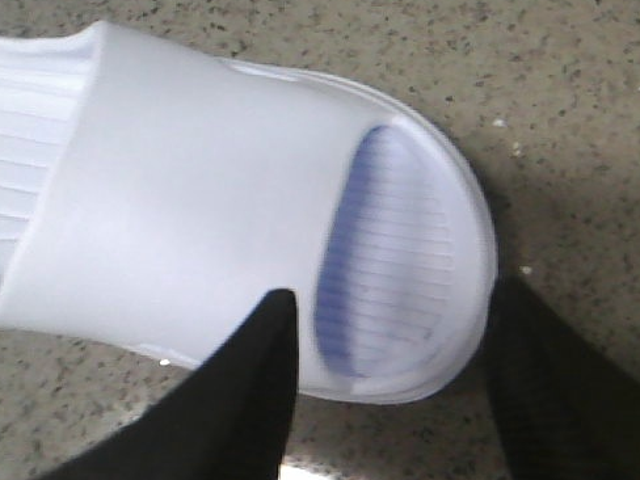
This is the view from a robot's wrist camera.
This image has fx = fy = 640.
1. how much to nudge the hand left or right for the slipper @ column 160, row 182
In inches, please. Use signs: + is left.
2.5
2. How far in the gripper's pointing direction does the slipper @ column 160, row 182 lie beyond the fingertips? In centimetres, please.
5.9
